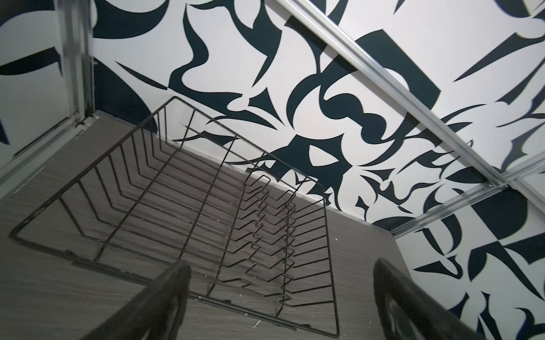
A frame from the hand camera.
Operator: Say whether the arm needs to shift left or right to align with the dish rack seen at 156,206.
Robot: left
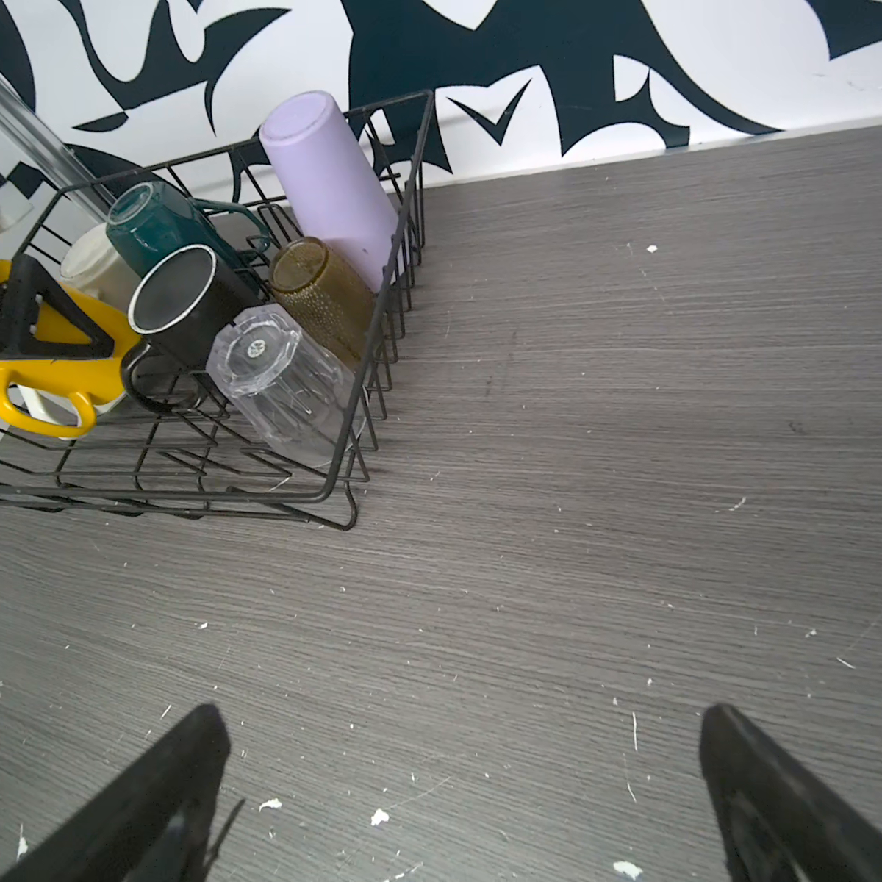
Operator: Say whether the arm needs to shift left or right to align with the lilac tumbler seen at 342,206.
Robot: left
